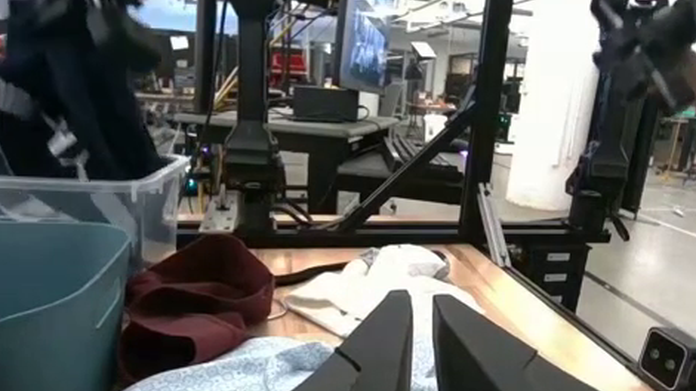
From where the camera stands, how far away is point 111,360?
1.272ft

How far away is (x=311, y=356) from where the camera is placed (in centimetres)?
36.2

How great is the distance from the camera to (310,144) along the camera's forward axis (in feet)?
3.834

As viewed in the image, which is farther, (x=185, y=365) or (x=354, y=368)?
(x=185, y=365)

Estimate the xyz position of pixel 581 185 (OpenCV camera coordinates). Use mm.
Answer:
(421, -18, 841)

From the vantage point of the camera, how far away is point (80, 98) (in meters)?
0.499

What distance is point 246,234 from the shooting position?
2.451 ft

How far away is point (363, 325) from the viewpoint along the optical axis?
0.277 feet

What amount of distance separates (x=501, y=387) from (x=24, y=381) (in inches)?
12.33

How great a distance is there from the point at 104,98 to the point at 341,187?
67.9 cm

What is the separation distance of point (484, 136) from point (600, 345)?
0.386 meters

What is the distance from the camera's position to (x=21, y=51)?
1.625 feet

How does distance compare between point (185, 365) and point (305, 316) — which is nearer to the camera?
point (185, 365)

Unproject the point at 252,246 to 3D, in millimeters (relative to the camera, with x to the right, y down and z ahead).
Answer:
(-147, 80, 753)

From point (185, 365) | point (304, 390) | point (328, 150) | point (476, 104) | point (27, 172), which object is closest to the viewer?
point (304, 390)

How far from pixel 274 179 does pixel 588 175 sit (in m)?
0.540

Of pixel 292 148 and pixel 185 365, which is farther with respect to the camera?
pixel 292 148

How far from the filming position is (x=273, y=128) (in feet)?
3.888

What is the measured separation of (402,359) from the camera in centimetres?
7.1

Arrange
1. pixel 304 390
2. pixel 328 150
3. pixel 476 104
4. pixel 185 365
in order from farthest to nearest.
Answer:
pixel 328 150
pixel 476 104
pixel 185 365
pixel 304 390

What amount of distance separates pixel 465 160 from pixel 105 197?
21.34 inches

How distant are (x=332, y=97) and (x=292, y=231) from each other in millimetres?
619

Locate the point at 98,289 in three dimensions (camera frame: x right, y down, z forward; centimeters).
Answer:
(-16.9, 6.4, 33.2)
